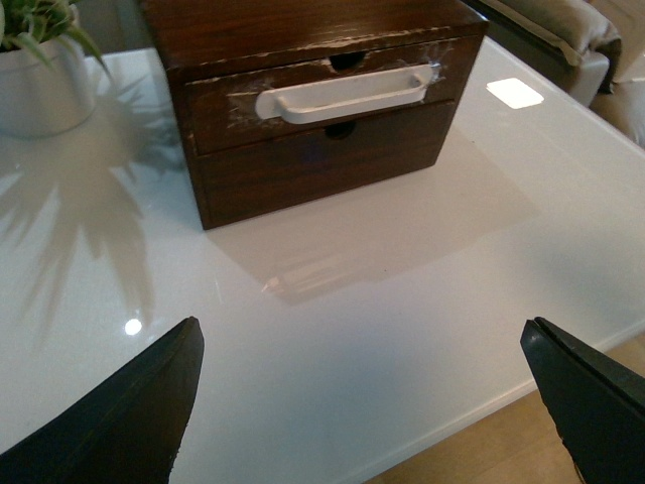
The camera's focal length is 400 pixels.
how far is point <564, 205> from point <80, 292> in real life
Approximately 0.638 metres
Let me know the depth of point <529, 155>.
Approximately 0.642 metres
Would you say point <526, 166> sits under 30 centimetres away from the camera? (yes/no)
No
